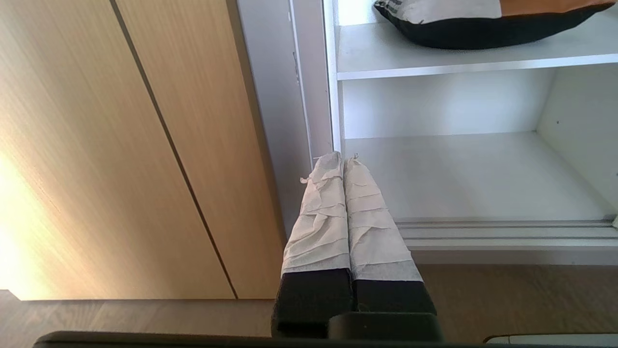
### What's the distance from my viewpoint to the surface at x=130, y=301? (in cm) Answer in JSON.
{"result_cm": 81.7}

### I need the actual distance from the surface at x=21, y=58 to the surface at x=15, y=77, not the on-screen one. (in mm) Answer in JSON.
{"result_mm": 35}

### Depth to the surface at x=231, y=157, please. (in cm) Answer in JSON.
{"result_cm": 52.2}

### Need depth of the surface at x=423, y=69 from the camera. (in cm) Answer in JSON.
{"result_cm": 66.8}

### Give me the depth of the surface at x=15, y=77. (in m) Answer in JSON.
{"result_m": 0.455}

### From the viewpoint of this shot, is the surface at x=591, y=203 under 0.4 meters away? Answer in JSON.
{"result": false}

